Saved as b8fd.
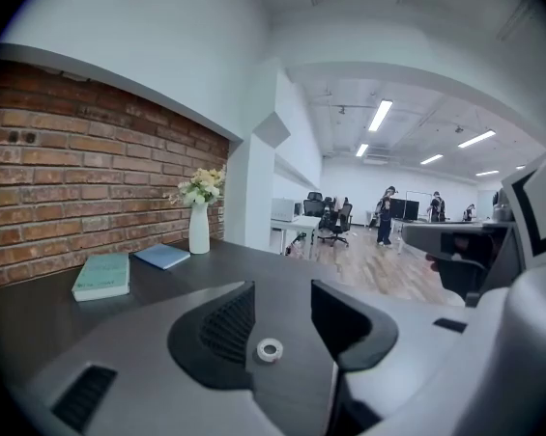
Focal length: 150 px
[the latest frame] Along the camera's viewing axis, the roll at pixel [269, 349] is 0.21 m out.
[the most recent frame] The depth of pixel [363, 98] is 1.88 m.
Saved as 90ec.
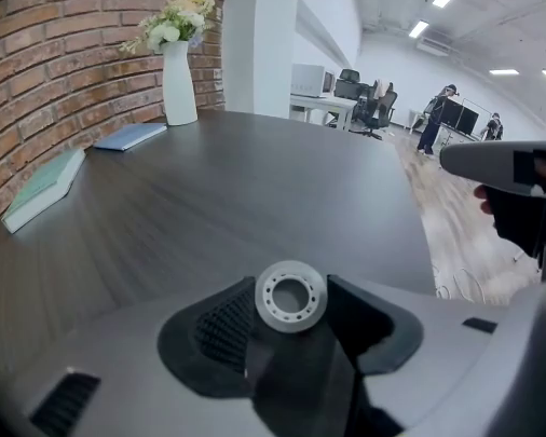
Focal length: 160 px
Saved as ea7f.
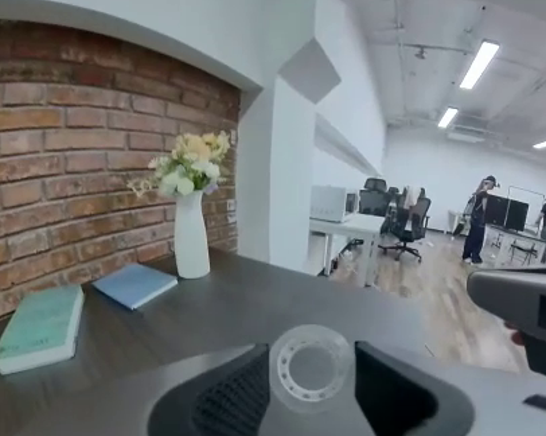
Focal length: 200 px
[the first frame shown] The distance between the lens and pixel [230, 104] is 0.68 m.
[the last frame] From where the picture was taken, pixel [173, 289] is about 0.46 m away.
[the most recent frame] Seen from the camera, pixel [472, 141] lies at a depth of 3.54 m.
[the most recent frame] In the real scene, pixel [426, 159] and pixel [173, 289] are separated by 5.81 m, point to point.
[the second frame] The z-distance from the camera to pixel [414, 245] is 0.12 m.
